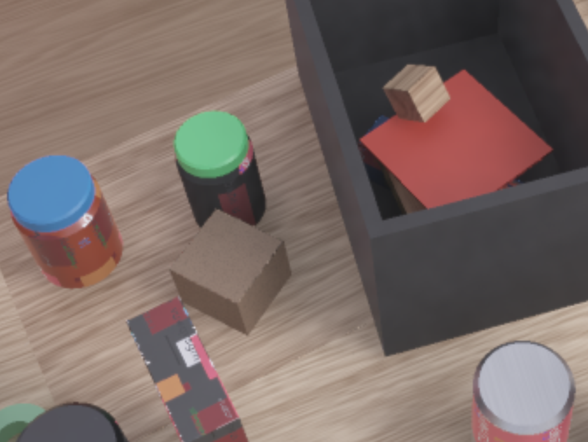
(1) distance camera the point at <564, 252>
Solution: 0.837 metres
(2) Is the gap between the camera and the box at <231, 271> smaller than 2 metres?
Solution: yes
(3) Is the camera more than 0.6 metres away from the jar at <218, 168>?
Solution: yes
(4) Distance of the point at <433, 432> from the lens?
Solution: 0.866 metres
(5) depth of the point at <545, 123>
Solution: 0.985 metres
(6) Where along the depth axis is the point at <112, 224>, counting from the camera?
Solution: 0.953 metres
